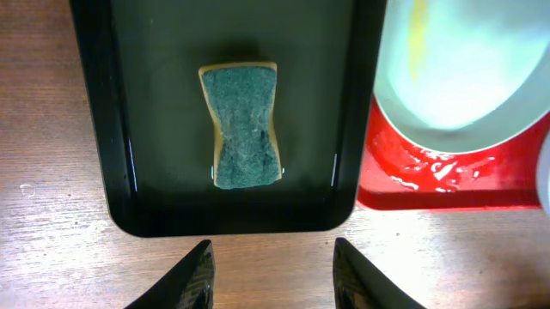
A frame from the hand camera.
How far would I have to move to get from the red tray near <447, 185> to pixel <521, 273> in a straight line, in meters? ~0.182 m
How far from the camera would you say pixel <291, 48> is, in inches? ~8.5 in
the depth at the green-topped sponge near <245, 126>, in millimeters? ~205 mm
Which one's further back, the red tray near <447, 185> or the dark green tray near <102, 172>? The red tray
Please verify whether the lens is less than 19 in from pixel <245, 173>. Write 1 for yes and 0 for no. 1
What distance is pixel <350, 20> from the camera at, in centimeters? ~21.3 cm
